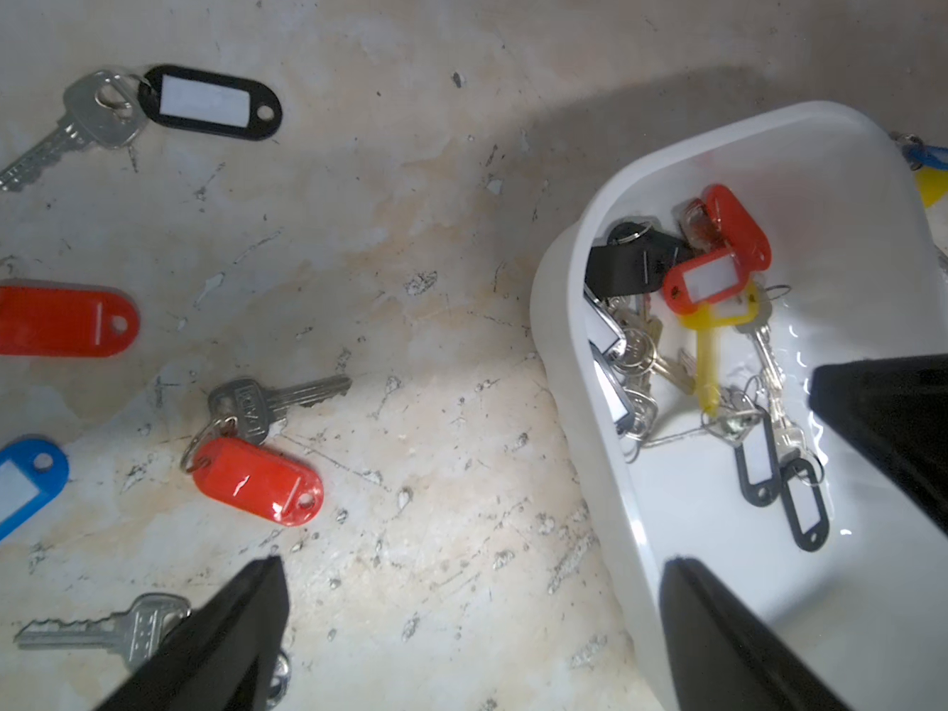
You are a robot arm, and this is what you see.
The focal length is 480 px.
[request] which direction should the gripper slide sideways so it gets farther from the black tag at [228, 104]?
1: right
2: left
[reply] 1
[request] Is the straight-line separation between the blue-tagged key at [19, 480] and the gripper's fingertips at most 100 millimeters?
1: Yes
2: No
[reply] 2
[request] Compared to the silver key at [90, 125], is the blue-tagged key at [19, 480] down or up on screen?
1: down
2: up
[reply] 1
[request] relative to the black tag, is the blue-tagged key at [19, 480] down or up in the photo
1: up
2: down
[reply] 2
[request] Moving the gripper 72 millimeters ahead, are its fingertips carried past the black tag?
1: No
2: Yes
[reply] 1
